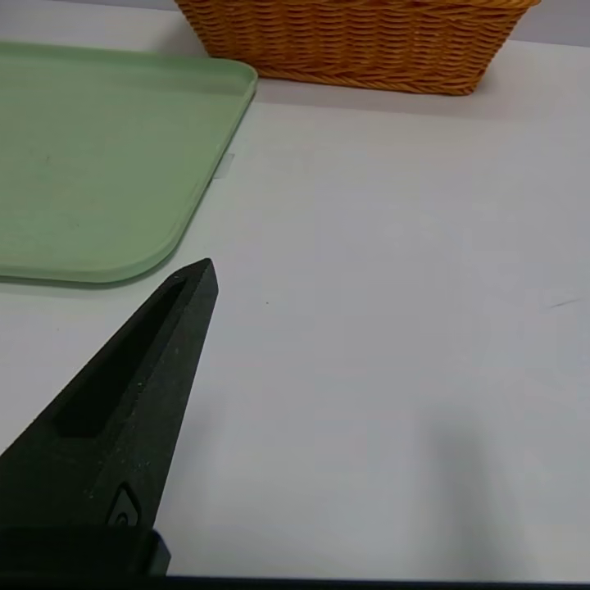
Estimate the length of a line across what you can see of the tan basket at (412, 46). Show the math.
Actual span: about 23.5 cm
Edges: (205, 47), (499, 47)
Span in the image = 499 - 205 = 294 px
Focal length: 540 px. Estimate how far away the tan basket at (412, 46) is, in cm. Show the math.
Distance = focal length * actual span / span in the image = 540 * 23.5 / 294 = 43.2 cm
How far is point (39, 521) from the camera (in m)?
0.07
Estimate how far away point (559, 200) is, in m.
0.34
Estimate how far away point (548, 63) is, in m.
0.53
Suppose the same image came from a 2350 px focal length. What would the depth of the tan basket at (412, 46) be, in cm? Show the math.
Distance = focal length * actual span / span in the image = 2350 * 23.5 / 294 = 187.8 cm
